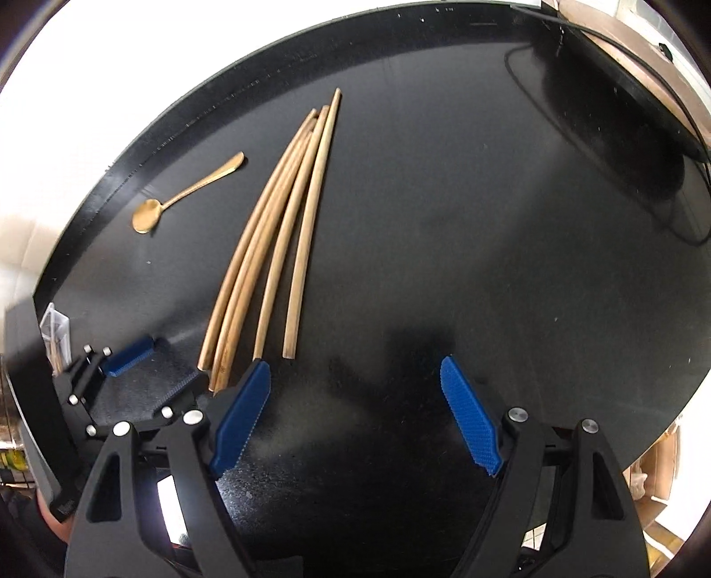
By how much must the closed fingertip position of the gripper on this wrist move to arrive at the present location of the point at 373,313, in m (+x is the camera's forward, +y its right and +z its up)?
(0.036, 0.011, 0.027)

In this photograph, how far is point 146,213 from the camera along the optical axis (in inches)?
9.52

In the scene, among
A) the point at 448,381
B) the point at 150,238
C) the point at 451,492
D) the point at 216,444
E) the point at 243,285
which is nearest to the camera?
the point at 216,444

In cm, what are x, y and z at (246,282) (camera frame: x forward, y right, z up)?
(17.7, -7.3, 1.0)

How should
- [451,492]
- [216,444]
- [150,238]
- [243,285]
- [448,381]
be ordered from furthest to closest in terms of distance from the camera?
[150,238], [243,285], [451,492], [448,381], [216,444]

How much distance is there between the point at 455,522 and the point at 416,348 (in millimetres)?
123

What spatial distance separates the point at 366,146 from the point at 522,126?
0.143 m

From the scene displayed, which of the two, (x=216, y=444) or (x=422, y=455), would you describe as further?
(x=422, y=455)

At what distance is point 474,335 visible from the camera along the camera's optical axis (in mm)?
149

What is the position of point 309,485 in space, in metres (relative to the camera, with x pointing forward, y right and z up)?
(0.148, -0.029, -0.125)

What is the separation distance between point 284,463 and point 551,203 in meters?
0.264

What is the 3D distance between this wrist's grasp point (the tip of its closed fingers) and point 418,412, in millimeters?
52

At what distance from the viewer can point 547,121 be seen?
0.165 meters

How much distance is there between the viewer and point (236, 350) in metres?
0.175

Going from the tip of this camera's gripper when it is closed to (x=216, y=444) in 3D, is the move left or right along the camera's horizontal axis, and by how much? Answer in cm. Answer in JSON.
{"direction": "left", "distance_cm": 4.1}

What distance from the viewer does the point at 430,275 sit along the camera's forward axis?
162 millimetres

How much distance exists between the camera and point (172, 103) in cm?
22.9

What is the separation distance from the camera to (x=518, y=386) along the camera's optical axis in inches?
5.32

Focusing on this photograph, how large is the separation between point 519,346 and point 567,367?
0.041 m

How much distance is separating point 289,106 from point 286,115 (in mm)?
16

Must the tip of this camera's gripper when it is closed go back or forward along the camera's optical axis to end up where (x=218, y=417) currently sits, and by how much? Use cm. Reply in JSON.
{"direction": "back", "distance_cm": 5.6}

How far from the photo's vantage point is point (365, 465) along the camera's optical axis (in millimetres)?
145

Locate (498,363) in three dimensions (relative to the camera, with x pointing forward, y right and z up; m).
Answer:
(0.141, 0.086, -0.039)

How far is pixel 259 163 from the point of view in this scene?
217mm

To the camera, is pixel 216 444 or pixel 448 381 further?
pixel 448 381

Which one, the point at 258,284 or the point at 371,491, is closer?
the point at 371,491

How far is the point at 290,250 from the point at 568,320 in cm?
19.6
